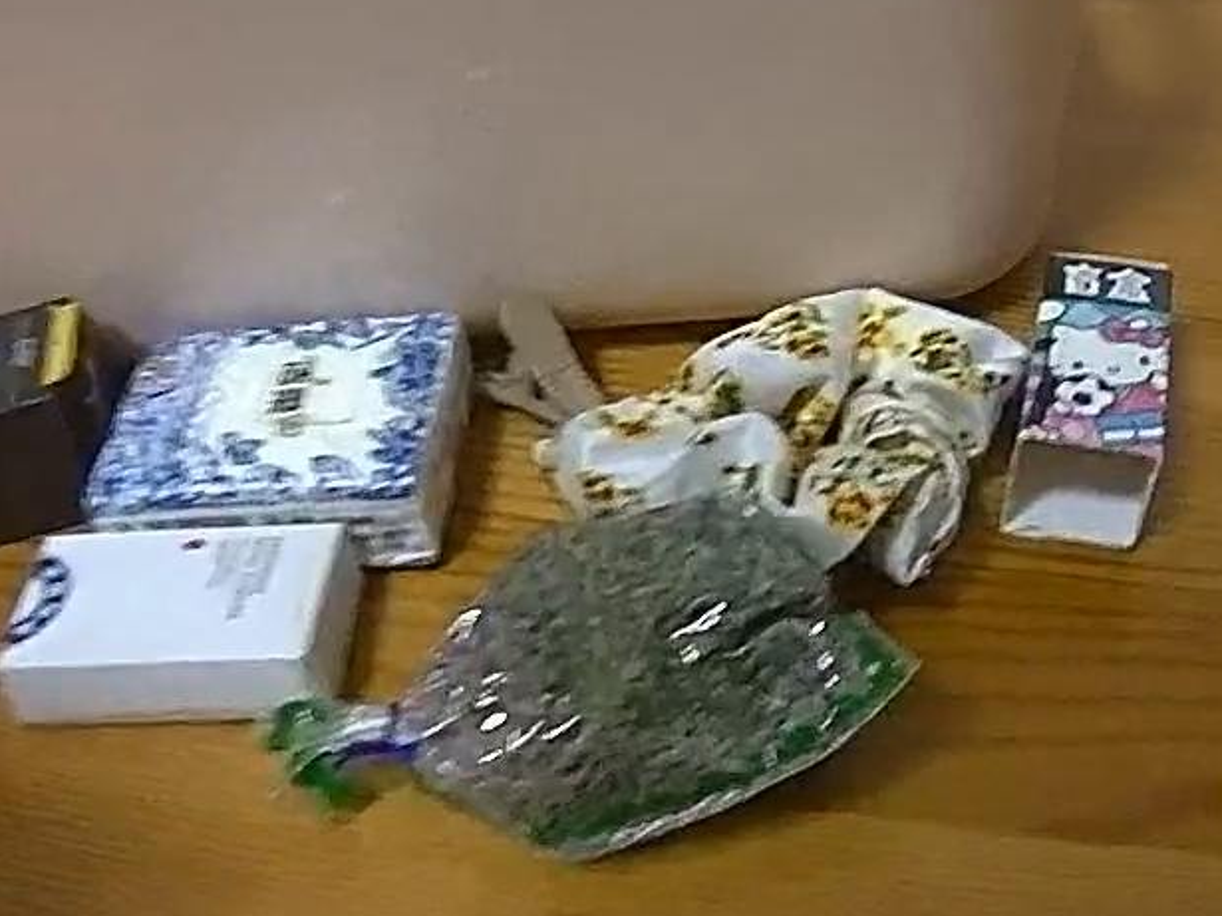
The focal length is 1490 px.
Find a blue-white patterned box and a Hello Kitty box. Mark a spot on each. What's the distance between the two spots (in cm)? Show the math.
Blue-white patterned box: at (336, 420), depth ≈ 24.9 cm
Hello Kitty box: at (1097, 374), depth ≈ 24.4 cm
Difference across the image ≈ 13.1 cm
Depth difference = 24.9 − 24.4 = 0.5 cm
Total distance = √(difference across the image² + depth difference²) = √(13.1² + 0.5²) = 13.1 cm
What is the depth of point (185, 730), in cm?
23.6
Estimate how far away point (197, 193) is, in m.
0.25
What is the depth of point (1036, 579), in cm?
24.7
